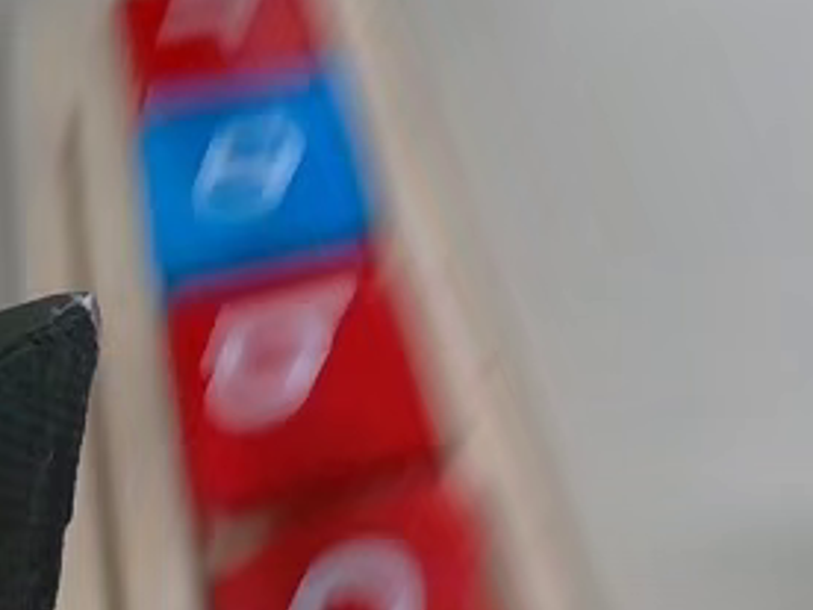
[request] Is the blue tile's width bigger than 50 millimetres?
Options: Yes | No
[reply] No
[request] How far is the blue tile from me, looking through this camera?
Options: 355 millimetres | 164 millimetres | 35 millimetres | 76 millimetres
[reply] 164 millimetres
